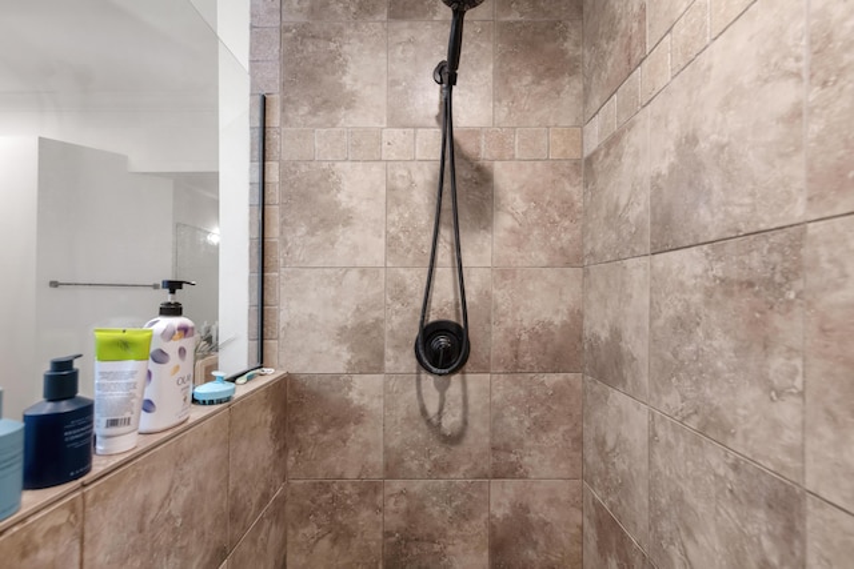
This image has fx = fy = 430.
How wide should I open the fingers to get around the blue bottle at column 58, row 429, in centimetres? Roughly 8.2 cm.
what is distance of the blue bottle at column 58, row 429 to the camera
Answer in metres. Estimated at 0.517 m.
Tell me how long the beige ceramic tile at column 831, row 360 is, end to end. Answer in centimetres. It's 34.8 cm long.
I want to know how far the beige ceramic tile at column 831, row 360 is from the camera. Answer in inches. Maybe 20.8 in.
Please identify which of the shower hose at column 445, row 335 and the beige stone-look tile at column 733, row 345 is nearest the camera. the beige stone-look tile
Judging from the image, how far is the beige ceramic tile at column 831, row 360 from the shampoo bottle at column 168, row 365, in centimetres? 96.1 cm or so.
